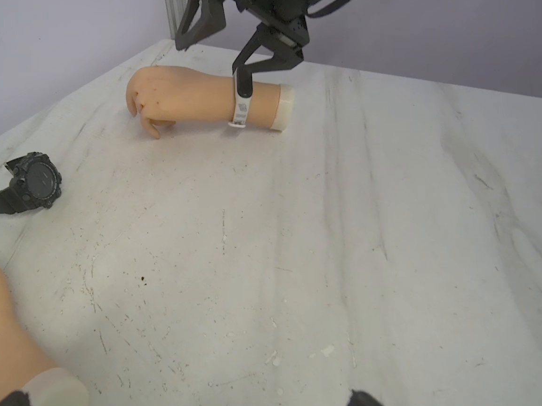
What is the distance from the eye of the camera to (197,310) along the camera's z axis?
242 mm

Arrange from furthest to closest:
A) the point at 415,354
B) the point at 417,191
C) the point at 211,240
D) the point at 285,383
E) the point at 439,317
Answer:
the point at 417,191
the point at 211,240
the point at 439,317
the point at 415,354
the point at 285,383

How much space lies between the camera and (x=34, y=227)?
29.0 centimetres

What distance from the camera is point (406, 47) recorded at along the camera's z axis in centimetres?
55.6

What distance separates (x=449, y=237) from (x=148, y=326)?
0.259m

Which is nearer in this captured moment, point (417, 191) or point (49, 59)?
point (417, 191)

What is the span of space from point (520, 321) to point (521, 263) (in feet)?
0.170

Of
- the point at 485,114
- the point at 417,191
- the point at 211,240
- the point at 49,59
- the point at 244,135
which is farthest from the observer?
the point at 49,59

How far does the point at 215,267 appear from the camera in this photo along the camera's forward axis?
27.1 cm

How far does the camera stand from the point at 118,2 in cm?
56.6

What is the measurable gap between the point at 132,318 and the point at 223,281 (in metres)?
0.081

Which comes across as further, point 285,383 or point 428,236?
point 428,236

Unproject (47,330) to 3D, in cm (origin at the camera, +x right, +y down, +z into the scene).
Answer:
(-18.0, 9.7, 21.7)

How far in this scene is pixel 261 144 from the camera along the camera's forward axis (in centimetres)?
40.1

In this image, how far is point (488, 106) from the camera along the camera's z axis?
1.497 ft

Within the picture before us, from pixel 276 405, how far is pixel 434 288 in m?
0.148

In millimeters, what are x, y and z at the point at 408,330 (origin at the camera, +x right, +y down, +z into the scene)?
(92, 85, 247)

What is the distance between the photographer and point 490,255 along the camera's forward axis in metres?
0.297

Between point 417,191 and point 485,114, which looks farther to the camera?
point 485,114

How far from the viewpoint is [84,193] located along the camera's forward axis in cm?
33.0

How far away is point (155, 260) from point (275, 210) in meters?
0.126

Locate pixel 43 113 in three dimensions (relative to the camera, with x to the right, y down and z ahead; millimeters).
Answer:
(-366, -139, 453)

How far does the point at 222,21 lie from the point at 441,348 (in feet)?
0.988
